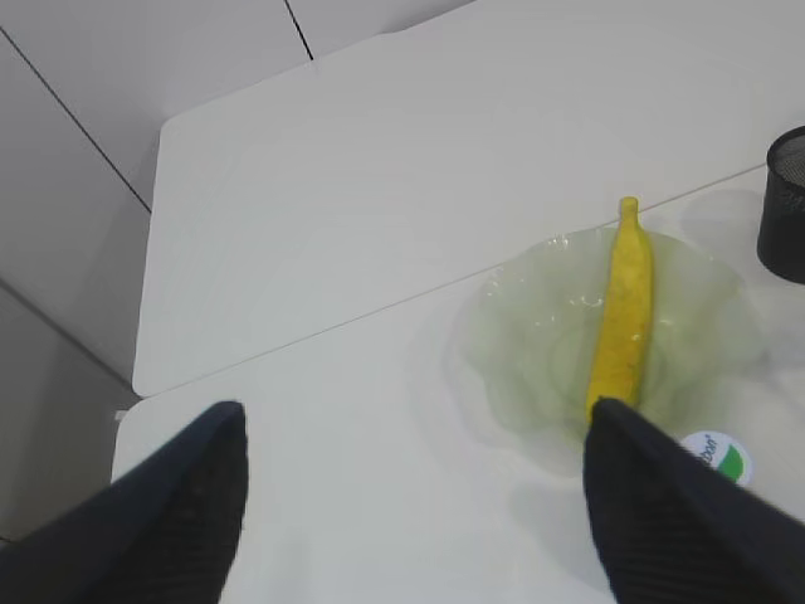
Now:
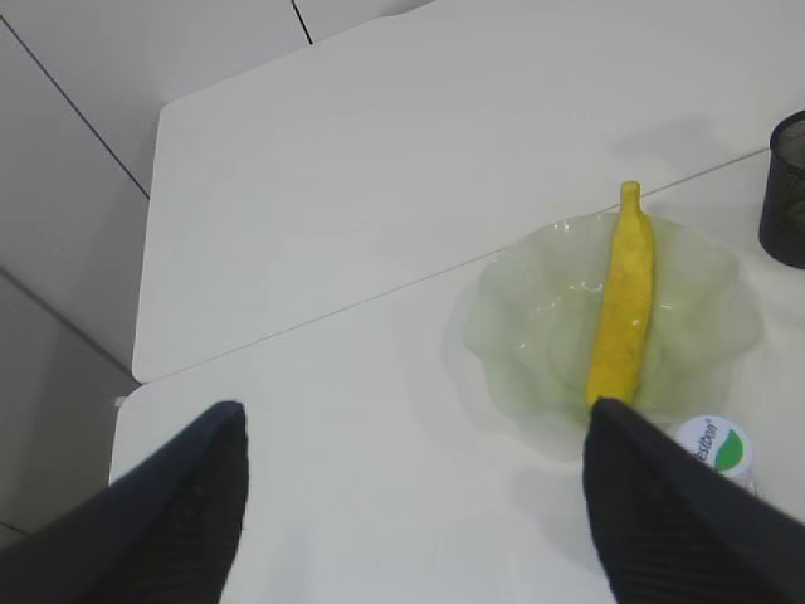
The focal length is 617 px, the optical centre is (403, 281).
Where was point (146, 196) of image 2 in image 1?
[148, 211]
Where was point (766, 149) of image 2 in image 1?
[762, 165]
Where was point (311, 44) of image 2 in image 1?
[312, 60]
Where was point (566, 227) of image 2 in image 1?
[565, 241]
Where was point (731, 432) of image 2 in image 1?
[731, 448]
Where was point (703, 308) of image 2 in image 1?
[702, 323]
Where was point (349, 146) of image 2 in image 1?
[349, 161]
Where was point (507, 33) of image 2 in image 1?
[506, 49]
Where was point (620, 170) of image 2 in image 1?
[619, 185]
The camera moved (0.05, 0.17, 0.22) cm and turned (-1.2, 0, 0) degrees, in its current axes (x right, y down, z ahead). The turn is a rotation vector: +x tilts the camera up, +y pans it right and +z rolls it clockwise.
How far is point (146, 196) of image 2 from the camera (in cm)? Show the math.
In image 1: (148, 211)
Lens distortion: small
Without the rotation = (148, 211) rotated by (1.2, 0, 0) degrees = (147, 198)
Parallax in y = 198 - 196 = 2 px, too small to triangulate
Depth: about 118.2 cm
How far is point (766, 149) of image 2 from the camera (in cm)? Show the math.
In image 1: (762, 165)
Lens distortion: small
Without the rotation = (762, 165) rotated by (1.2, 0, 0) degrees = (763, 152)
Parallax in x = 763 - 766 = -3 px, too small to triangulate
Depth: about 62.0 cm
